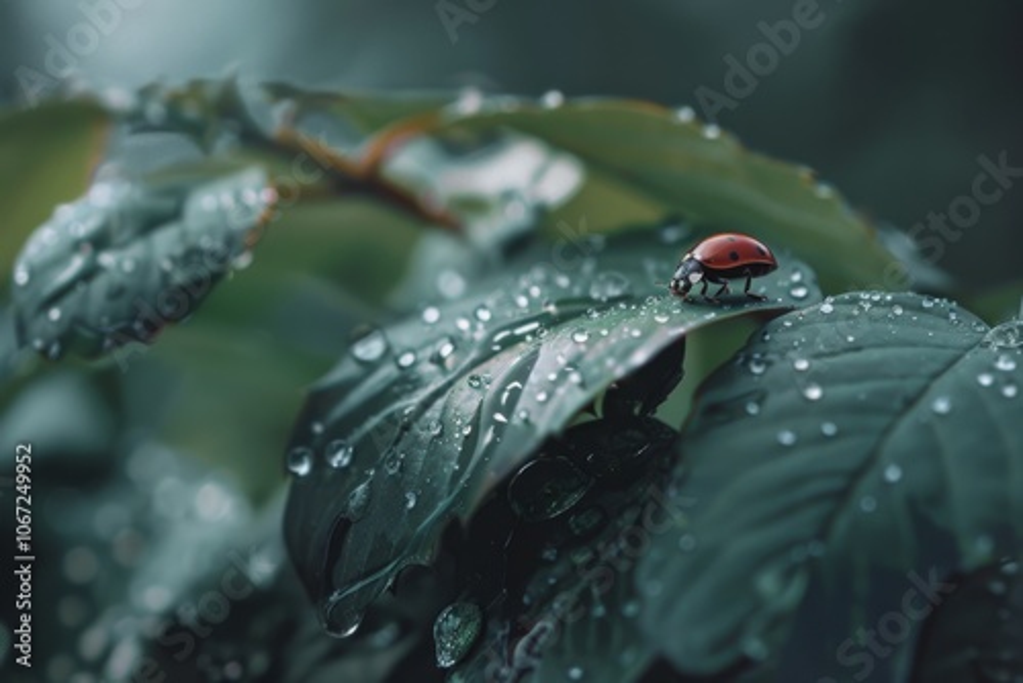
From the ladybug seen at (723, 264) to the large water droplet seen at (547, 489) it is 2.1 cm.
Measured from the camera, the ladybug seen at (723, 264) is 12.1 cm away.
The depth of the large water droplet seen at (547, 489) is 11.3 cm.
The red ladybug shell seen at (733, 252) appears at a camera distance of 12.2 cm.
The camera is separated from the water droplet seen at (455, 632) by 11.3 cm.
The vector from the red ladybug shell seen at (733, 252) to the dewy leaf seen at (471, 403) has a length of 2.2 cm.
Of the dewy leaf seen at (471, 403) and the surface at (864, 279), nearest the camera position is the dewy leaf seen at (471, 403).
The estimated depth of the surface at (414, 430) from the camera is 11.4 cm.
